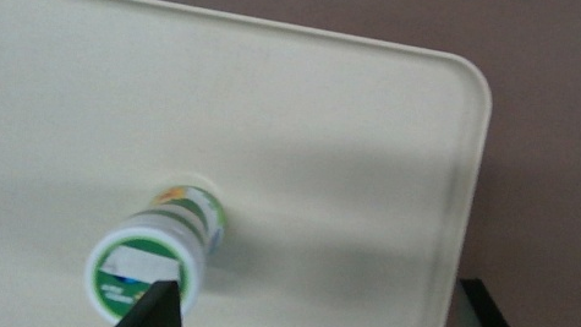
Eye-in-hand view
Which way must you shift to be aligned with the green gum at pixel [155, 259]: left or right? left
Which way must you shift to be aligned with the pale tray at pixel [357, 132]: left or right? right
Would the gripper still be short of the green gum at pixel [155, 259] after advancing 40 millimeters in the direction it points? yes
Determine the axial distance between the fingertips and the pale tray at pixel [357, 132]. roughly 162 millimeters
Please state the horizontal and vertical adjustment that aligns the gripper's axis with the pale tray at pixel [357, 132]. right 14 millimeters and up 25 millimeters
